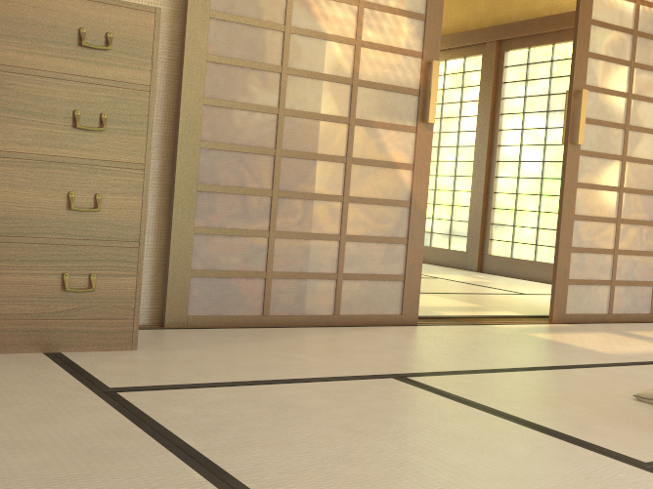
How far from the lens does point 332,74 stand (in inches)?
154

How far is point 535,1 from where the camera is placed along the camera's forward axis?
7887 millimetres

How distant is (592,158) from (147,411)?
134 inches

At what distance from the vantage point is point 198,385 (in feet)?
8.43

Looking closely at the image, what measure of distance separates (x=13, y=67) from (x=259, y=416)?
1.38 m

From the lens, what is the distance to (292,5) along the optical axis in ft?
12.4

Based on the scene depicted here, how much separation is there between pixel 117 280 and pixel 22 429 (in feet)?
3.41

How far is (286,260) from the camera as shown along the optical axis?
3874 mm

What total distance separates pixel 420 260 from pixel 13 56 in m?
2.22

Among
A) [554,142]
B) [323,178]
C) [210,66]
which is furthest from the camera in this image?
[554,142]

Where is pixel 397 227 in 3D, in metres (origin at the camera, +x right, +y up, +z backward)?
(0.34, 0.08, -4.18)

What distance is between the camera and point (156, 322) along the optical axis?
368 centimetres

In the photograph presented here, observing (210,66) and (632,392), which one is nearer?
(632,392)

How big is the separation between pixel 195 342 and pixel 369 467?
1.51 m

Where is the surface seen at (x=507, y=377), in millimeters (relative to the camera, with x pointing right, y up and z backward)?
(640, -469, -3071)

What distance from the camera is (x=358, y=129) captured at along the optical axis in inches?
158

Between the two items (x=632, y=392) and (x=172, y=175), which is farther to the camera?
(x=172, y=175)

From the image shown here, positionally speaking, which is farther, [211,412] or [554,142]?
[554,142]

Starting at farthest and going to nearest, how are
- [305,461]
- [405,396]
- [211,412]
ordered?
[405,396], [211,412], [305,461]

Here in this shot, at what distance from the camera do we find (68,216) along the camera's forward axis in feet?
9.40

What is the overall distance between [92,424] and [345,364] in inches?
46.5

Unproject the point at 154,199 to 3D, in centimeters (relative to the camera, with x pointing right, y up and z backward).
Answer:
(-72, 19, -363)

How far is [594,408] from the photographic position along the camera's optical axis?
8.77ft
